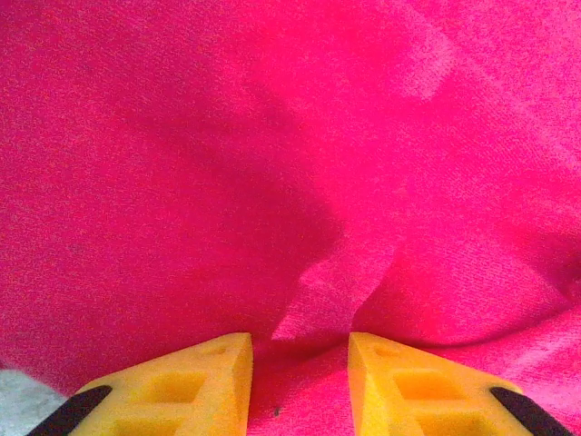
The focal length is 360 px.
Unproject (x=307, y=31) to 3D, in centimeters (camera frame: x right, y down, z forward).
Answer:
(0.3, -3.9, 7.4)

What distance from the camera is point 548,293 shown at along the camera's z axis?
3.59 inches

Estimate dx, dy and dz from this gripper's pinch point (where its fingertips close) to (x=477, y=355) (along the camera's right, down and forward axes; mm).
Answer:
(47, 1, 0)

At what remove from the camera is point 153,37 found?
69mm

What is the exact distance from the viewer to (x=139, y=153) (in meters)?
0.075

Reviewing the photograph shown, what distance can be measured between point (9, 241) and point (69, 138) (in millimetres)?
24

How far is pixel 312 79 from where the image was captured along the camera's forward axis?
0.253ft

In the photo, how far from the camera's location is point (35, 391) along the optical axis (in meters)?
0.079

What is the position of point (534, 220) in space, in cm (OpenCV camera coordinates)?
(5.9, 0.0, 8.7)

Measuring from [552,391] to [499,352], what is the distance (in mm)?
20

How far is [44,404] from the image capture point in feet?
0.265

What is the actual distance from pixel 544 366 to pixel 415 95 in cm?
7.8

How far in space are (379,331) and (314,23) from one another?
7.3 centimetres

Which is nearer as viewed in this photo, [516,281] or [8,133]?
[8,133]

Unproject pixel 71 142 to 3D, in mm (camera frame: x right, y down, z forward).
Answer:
(-46, -16, 72)

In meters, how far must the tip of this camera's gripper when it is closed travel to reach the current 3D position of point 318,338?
0.009

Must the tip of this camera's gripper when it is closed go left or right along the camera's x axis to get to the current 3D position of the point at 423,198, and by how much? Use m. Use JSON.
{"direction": "right", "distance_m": 0.030}

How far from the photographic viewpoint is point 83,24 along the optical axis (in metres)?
0.067

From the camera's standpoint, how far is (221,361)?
73 mm

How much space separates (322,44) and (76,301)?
0.252 ft

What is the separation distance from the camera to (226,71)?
0.240ft

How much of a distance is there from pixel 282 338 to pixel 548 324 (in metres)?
0.069
